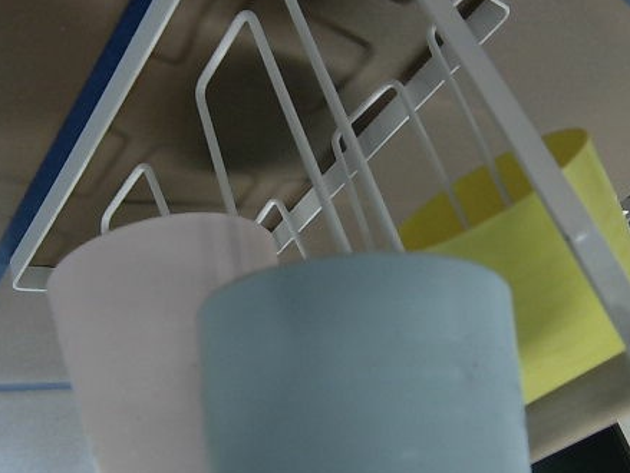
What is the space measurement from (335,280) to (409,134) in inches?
9.39

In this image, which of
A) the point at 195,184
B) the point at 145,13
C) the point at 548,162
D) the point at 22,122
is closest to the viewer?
the point at 548,162

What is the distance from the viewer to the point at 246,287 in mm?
122

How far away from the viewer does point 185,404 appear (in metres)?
0.175

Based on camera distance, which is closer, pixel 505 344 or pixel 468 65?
pixel 505 344

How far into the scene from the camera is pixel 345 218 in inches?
15.38

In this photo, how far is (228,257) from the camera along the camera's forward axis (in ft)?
0.638

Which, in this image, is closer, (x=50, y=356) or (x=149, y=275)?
(x=149, y=275)

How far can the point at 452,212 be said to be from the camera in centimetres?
24.8

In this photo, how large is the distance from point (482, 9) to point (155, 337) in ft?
0.631

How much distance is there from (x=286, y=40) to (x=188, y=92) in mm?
45

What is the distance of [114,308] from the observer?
0.185 metres

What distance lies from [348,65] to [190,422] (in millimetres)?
167

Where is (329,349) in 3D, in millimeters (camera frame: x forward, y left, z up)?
(111, -2, -19)

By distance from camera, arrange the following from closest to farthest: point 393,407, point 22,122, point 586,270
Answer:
point 393,407 → point 586,270 → point 22,122

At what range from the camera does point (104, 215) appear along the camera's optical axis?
30.1 centimetres

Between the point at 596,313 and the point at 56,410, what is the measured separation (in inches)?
16.24

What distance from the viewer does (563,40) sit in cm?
31.7

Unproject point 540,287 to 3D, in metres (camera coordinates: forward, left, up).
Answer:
(0.196, -0.066, -0.015)

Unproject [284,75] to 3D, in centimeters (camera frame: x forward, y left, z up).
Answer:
(27.3, 1.2, 6.7)

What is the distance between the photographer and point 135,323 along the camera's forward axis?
18.2 centimetres

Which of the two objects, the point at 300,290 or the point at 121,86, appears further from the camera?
the point at 121,86

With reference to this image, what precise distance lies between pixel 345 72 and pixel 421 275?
0.605 feet
